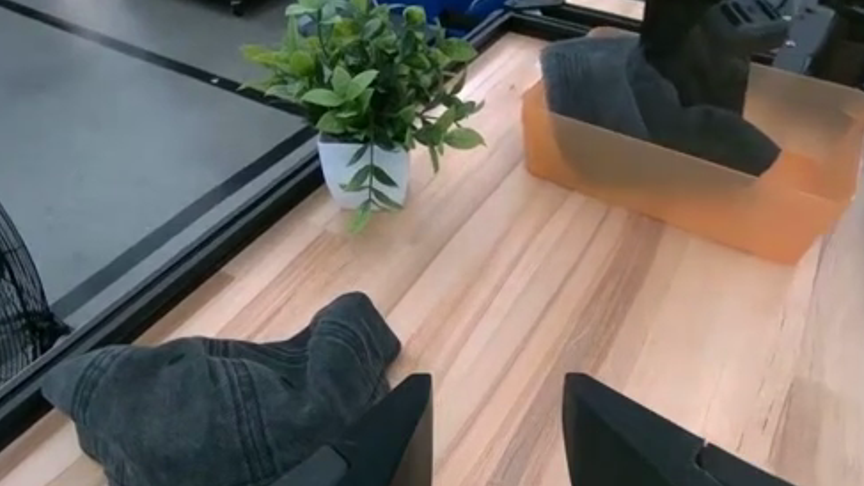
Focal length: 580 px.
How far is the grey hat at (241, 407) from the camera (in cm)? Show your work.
Physical size: about 16.0 cm
Endpoints: (81, 442), (384, 376)
Size in the image = sqrt((384 - 81)^2 + (442 - 376)^2) = 310 px
Depth = focal length * physical size / size in the image = 580 * 16.0 / 310 = 29.9 cm
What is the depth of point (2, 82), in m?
2.324
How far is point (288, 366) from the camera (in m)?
0.355
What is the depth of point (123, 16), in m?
2.753
